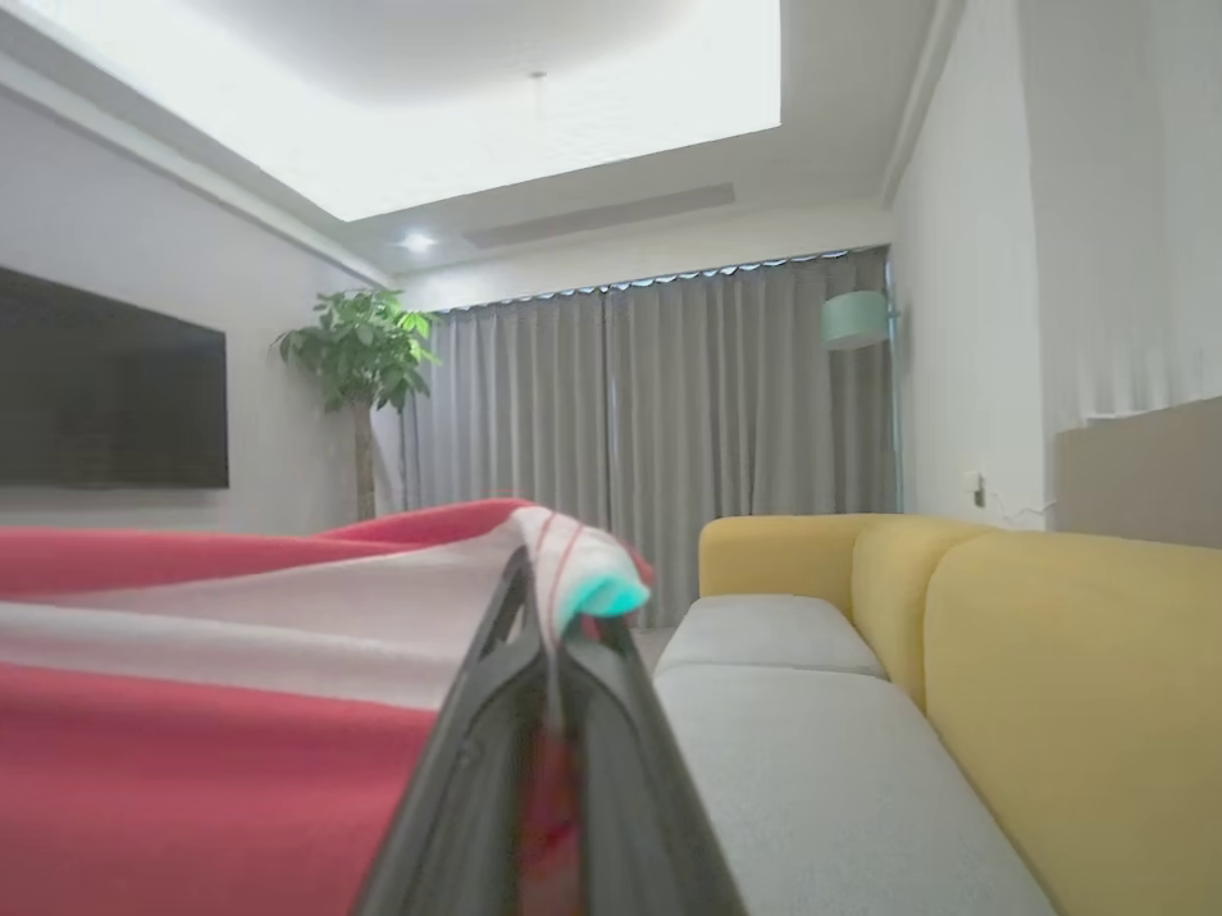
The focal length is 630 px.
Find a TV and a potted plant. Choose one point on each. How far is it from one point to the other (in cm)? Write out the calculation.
TV: at (54, 386), depth ≈ 214.3 cm
Potted plant: at (361, 350), depth ≈ 328.7 cm
Offset in the image plane ≈ 84.4 cm
Depth offset = 328.7 - 214.3 = 114.4 cm
Straight-line distance = √(offset in the image plane² + depth offset²) = √(84.4² + 114.4²) = 142.2 cm
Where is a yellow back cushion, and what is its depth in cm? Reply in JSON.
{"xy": [1147, 668], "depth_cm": 53.2}
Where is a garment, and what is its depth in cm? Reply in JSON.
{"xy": [77, 725], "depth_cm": 13.9}
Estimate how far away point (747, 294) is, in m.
3.561
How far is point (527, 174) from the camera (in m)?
3.096
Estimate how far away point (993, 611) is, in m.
0.918
